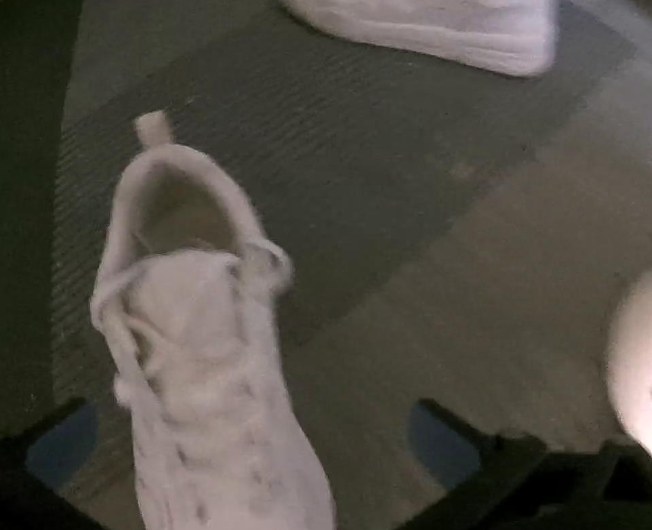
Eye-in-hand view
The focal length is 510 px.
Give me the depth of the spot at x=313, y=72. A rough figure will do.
about 17 inches
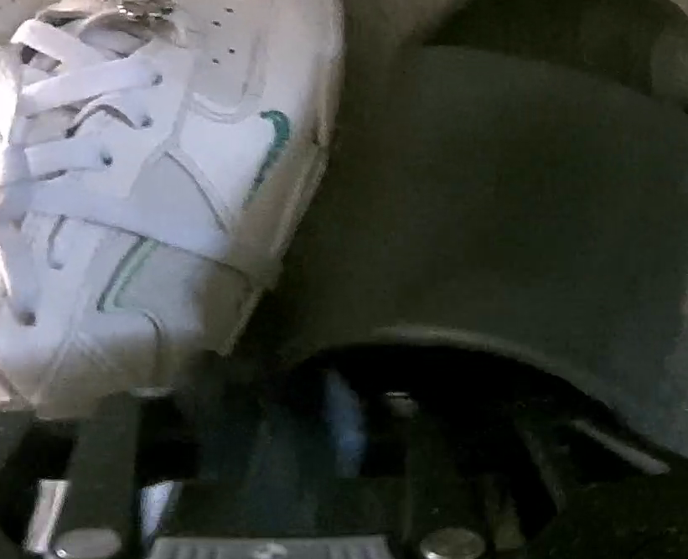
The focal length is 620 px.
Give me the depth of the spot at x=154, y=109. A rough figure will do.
about 6 inches
